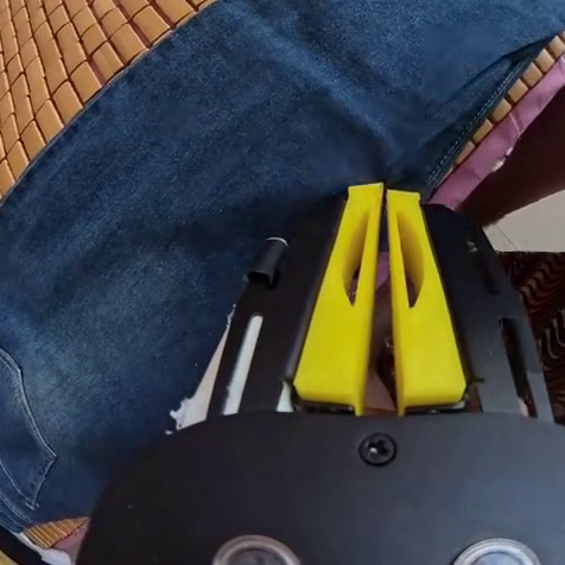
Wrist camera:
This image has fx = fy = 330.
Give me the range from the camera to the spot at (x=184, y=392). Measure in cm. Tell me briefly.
In camera coordinates, the spot at (x=184, y=392) has a depth of 21.9 centimetres.
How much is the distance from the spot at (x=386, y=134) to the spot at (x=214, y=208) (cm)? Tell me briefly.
The Euclidean distance from the spot at (x=386, y=134) to the spot at (x=214, y=208) measures 11.6 centimetres.
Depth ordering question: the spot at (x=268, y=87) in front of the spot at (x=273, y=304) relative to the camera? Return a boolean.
false
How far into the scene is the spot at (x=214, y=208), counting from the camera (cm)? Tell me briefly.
The spot at (x=214, y=208) is at a depth of 20.6 centimetres.
